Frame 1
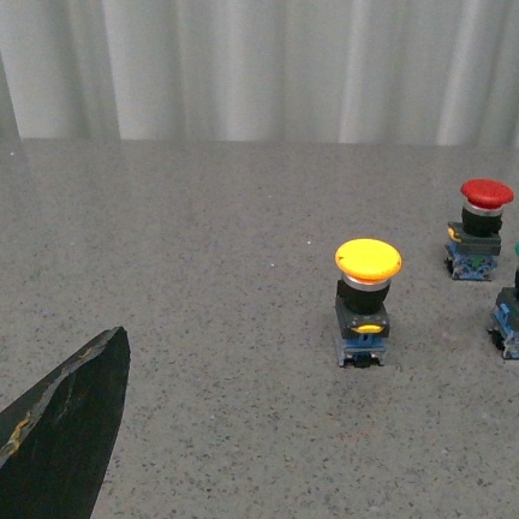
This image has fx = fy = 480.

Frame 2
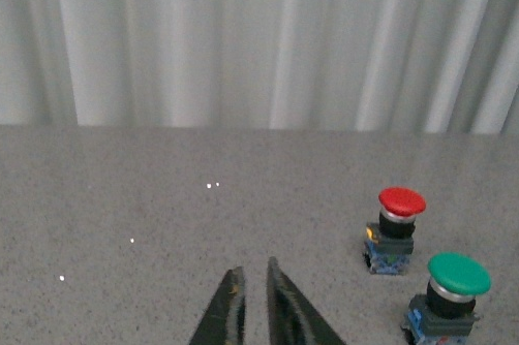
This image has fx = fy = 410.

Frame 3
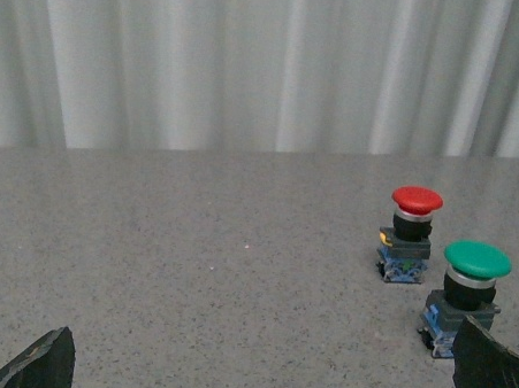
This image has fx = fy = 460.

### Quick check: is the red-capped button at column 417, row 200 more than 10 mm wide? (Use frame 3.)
Yes.

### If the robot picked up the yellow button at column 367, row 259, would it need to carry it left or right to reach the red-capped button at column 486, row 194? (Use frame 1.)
Right.

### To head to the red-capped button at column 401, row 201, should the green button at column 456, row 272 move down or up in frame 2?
Up.

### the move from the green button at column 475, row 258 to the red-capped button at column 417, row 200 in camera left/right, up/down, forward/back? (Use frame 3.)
Left: 6 mm; up: 43 mm; forward: 70 mm.

